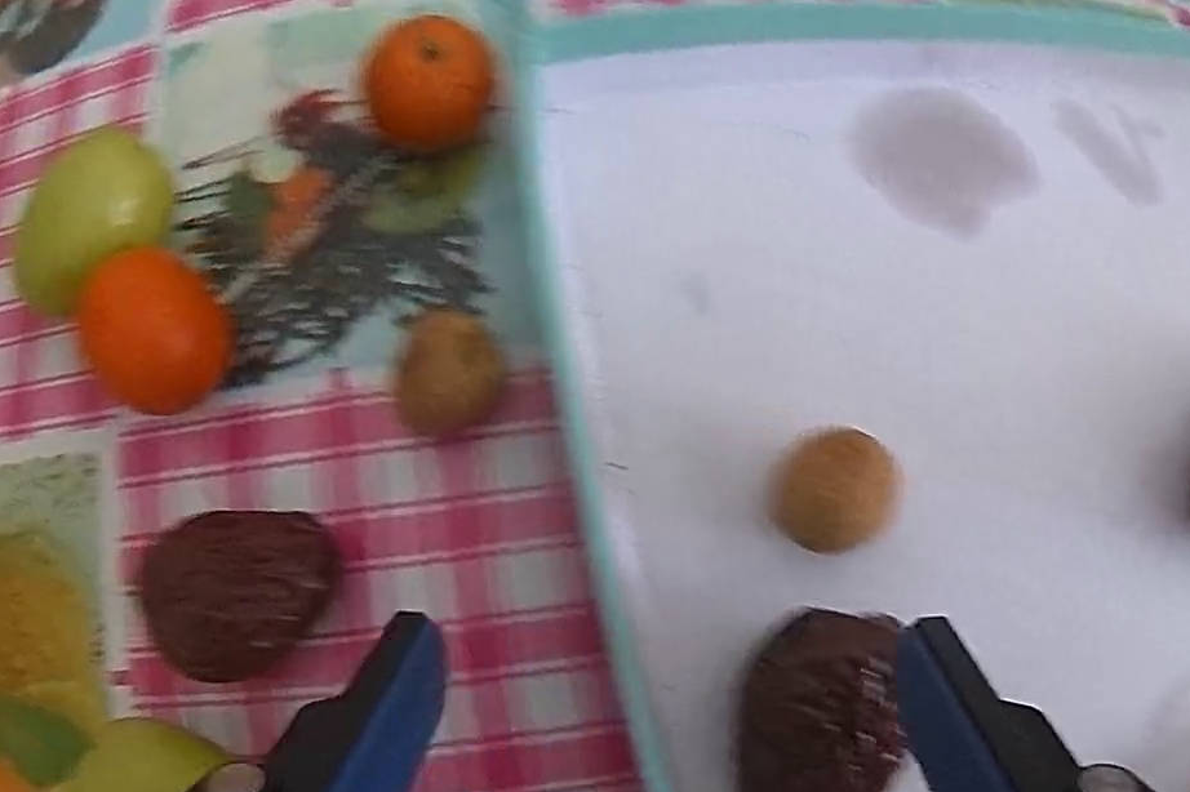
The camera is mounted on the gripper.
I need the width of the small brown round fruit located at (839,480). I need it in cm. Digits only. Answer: 2.6
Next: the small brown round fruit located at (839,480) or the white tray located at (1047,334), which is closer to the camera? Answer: small brown round fruit
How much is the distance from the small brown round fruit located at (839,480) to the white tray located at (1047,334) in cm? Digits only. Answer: 8.7
